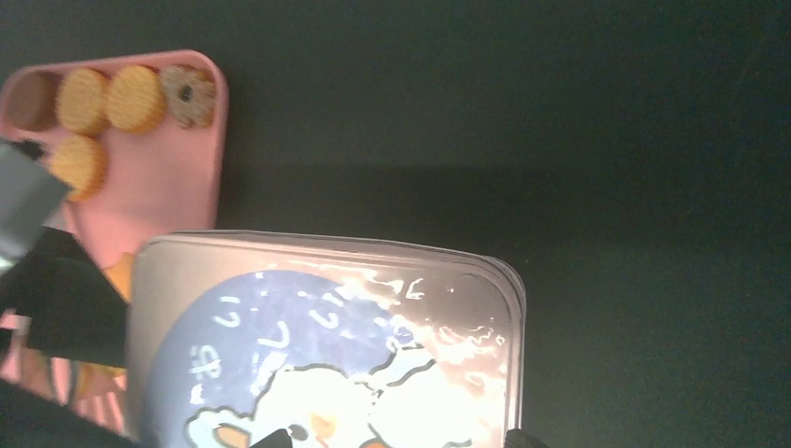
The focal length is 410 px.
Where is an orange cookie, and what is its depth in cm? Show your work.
Position in the image: (135, 95)
Edges: (133, 133), (141, 65)
Apparent size = sqrt((141 - 133)^2 + (133 - 65)^2) = 68 px
Physical size ≈ 4.8 cm
Distance = focal length * physical size / apparent size = 410 * 4.8 / 68 = 28.9 cm
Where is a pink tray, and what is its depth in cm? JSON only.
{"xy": [155, 200], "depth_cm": 27.8}
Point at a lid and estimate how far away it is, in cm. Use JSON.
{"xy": [341, 340], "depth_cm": 16.4}
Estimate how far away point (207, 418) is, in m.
0.18
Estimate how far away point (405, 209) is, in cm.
22.5
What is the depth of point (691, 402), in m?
0.18
